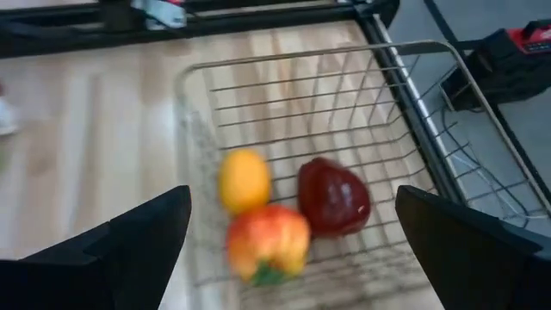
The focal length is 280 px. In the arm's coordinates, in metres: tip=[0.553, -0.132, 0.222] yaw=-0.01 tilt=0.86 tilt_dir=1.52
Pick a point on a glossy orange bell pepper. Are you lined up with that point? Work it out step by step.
Glossy orange bell pepper: at (269, 232)
Where the gripper would land if lowered vertically: (278, 257)
Offset right in the picture ≈ -0.009 m
Offset up in the picture ≈ 0.020 m
Picture right, in the arm's axes = (cos(yaw), sin(yaw)) = (cos(-0.01), sin(-0.01)) = (1.000, -0.010)
Picture up, in the arm's axes = (-sin(yaw), cos(yaw)) = (0.010, 1.000)
Move = offset right · picture right + offset up · picture up = -0.009 · (1.000, -0.010) + 0.020 · (0.010, 1.000) = (-0.009, 0.020) m
Target = tip + move = (0.553, -0.132) + (-0.009, 0.020) = (0.544, -0.112) m
Distance to move = √((-0.009)² + 0.020²) = 0.022 m
Lined up (within 0.02 m)? 0.022 ≥ 0.02, so no
